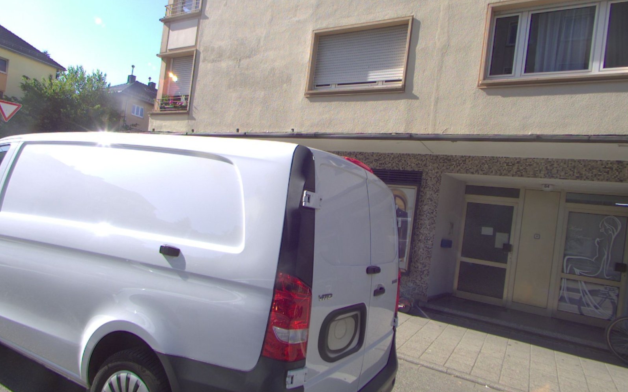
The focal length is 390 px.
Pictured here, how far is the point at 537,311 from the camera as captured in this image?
7.62m

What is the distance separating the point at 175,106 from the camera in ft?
37.4

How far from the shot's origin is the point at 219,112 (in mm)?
10369

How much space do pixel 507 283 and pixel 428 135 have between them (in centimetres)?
361

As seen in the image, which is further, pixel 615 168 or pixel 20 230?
pixel 615 168

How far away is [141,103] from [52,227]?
49115mm

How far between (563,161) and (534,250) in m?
1.99

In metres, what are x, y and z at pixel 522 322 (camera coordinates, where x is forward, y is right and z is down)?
(7.59, 4.01, 2.35)

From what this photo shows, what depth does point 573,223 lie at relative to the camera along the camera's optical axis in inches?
297

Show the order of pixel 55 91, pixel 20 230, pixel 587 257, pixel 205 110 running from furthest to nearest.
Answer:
pixel 55 91 > pixel 205 110 > pixel 587 257 > pixel 20 230

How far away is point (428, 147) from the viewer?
7.02 meters

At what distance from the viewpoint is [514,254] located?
792cm

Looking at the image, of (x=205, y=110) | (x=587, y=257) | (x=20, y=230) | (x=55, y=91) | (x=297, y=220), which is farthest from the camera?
(x=55, y=91)

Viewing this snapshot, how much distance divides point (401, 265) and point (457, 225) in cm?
609

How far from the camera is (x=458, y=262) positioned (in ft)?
27.6

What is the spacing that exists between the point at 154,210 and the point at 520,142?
5554 mm

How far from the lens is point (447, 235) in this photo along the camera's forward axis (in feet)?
26.1

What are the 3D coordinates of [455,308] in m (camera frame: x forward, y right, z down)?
(7.93, 2.86, 2.20)

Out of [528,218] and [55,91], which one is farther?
[55,91]

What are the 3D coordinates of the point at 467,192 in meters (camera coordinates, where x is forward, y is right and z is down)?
(8.47, 3.27, -0.05)

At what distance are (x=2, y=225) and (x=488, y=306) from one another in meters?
8.01

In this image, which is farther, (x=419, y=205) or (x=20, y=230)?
(x=419, y=205)

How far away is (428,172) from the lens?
7561 mm
